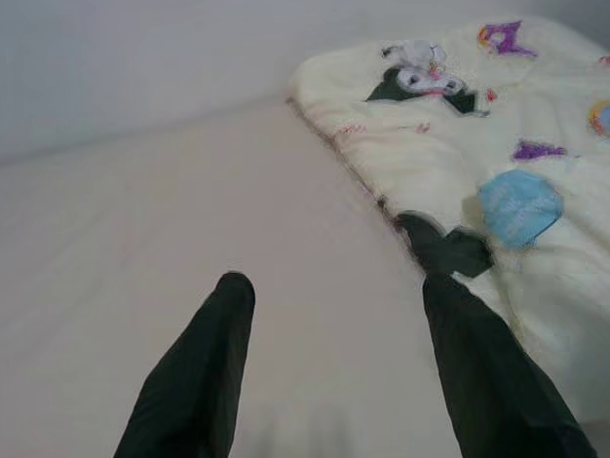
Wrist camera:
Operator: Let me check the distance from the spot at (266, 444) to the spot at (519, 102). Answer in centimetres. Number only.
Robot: 65.9
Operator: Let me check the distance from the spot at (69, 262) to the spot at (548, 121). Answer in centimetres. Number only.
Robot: 76.5
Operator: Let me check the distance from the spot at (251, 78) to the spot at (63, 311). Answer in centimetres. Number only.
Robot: 55.6
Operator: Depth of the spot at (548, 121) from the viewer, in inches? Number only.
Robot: 24.9
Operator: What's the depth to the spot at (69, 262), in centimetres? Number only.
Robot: 56.7
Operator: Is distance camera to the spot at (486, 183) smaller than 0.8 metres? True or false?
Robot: True
